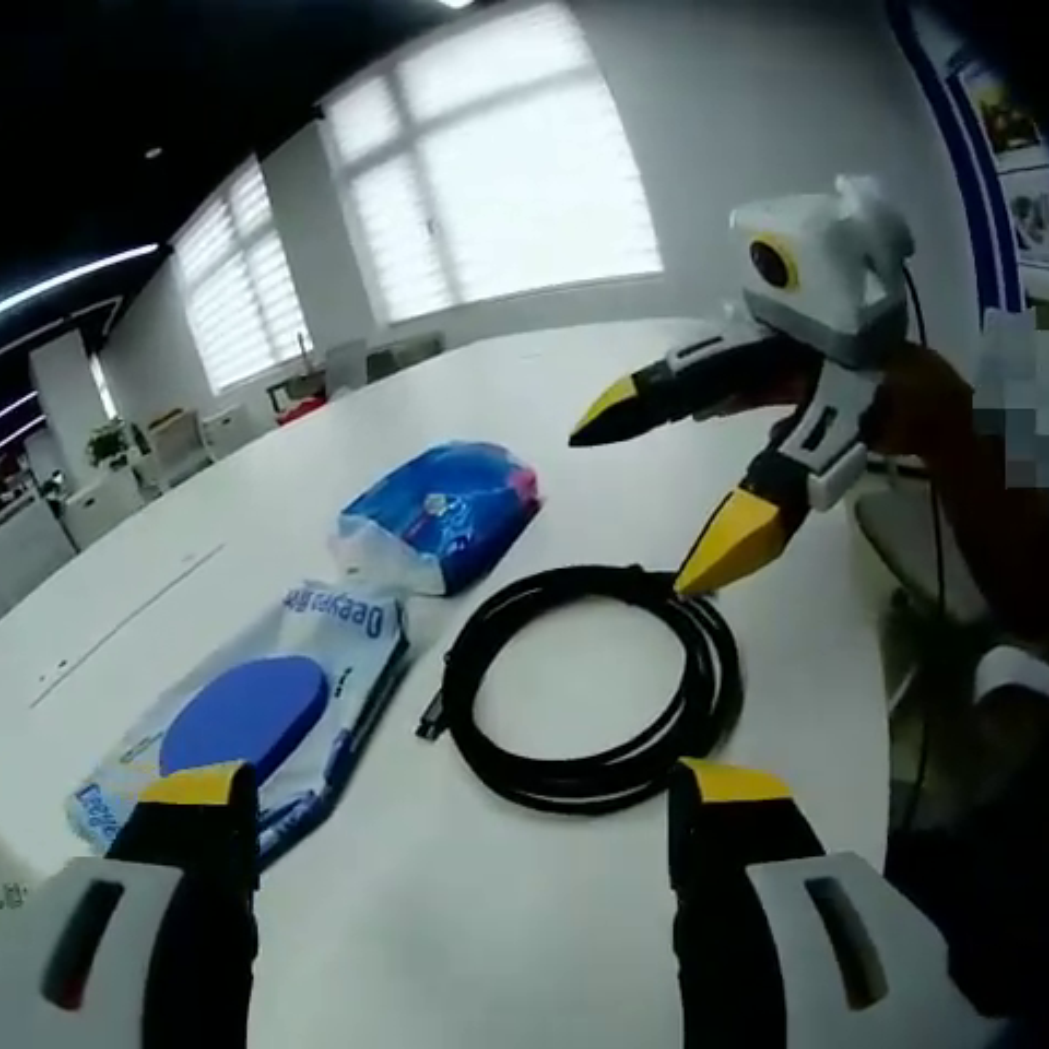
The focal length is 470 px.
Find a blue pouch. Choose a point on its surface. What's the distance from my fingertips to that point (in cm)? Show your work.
Where the fingertips would meet: at (466, 731), depth: about 12.4 cm
Blue pouch: at (442, 519), depth: about 29.6 cm
Ahead = object depth - fingertip depth = 29.6 - 12.4 = 17.2 cm
Right of the fingertips: about -1.8 cm
Down from the fingertips: about -7.2 cm
Total distance = sqrt(ahead^2 + right^2 + down^2) = sqrt(17.2^2 + (-1.8)^2 + (-7.2)^2) = 18.7 cm
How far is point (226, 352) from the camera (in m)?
3.56
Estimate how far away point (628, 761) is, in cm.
14.8
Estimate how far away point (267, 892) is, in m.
0.13
